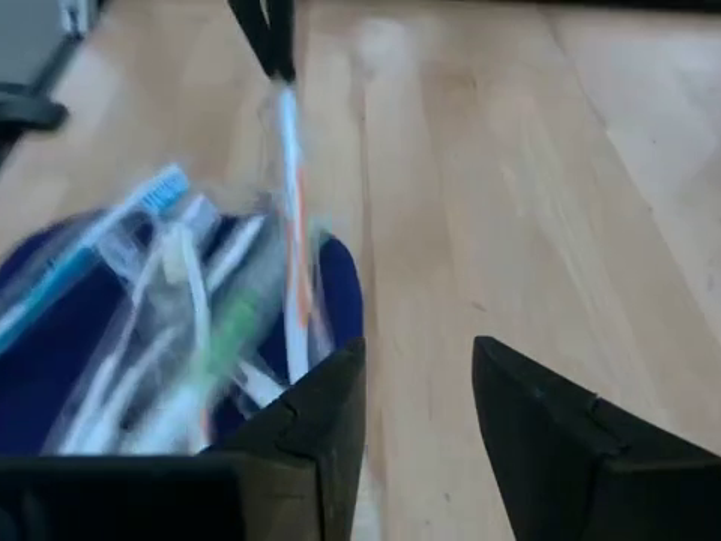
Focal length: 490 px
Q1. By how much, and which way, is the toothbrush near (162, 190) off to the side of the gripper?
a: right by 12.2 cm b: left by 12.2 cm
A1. b

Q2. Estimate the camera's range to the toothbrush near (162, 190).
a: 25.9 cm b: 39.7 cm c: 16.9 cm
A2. a

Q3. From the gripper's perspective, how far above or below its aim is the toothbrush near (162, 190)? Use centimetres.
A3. up by 0.6 cm

